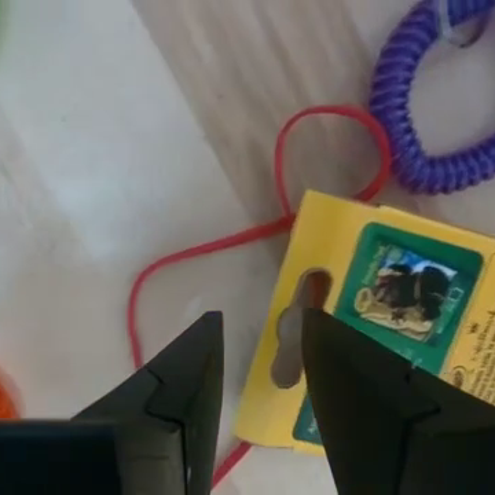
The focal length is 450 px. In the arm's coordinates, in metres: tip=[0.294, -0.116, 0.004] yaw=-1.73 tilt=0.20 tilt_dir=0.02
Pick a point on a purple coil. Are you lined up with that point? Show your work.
Purple coil: pixel (479, 96)
Going straight down, the gripper lands at: (266, 318)
Gap right in the picture: about 0.056 m
Gap up in the picture: about 0.059 m
Picture right, in the arm's axes = (cos(yaw), sin(yaw)) = (cos(-1.73), sin(-1.73)) = (-0.159, -0.987)
Picture up, in the arm's axes = (-sin(yaw), cos(yaw)) = (0.987, -0.159)
Move = gap right * picture right + gap up * picture up = 0.056 * (-0.159, -0.987) + 0.059 * (0.987, -0.159) = (0.049, -0.065) m
New position = tip + move = (0.294, -0.116) + (0.049, -0.065) = (0.343, -0.181) m
Distance to move = sqrt(0.049^2 + (-0.065)^2) = 0.081 m
Lined up (within 0.02 m)? 0.081 >= 0.02, so no
